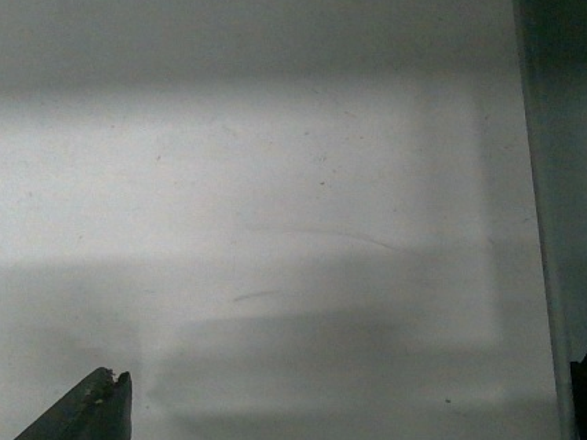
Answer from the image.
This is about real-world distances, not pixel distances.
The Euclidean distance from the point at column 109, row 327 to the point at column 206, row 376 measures 2.2 cm.
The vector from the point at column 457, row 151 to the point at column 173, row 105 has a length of 6.2 cm.
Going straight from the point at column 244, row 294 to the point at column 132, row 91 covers 5.3 cm.
